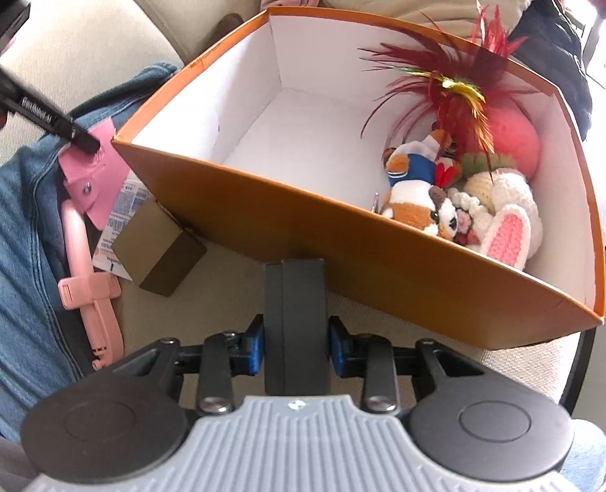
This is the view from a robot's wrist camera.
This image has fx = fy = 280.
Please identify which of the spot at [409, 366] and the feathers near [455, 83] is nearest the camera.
spot at [409, 366]
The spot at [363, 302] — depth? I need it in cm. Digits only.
18.1
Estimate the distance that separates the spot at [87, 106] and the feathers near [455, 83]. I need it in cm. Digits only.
35.7
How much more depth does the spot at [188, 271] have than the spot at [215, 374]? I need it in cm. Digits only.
14.3
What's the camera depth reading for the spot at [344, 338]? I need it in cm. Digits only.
10.2
